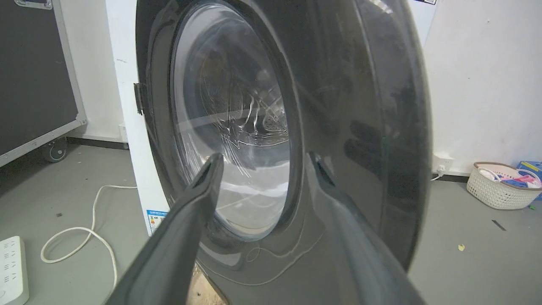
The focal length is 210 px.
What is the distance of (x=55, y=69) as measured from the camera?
2.777 feet

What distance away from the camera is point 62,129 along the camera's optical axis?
0.914 m

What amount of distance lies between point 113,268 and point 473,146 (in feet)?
5.307

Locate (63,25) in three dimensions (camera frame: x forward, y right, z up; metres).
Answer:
(0.849, -0.894, 0.540)

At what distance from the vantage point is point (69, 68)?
0.911 m

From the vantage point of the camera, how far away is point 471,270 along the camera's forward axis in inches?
25.27

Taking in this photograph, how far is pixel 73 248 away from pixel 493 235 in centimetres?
151.8

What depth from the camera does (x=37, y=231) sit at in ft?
2.048

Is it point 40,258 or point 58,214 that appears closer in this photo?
point 40,258

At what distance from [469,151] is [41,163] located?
2.162 meters

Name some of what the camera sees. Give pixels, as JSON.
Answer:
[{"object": "power strip", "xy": [13, 267]}, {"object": "black wheeled case", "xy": [34, 76]}]

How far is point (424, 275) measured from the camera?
24.59 inches

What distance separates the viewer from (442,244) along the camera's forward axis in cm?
73.7

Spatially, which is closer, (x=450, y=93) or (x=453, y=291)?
(x=453, y=291)

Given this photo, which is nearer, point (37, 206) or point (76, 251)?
point (76, 251)

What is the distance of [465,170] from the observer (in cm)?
109.7

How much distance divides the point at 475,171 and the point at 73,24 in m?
2.031

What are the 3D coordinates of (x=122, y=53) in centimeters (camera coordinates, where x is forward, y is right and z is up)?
(39.3, -28.3, 18.4)
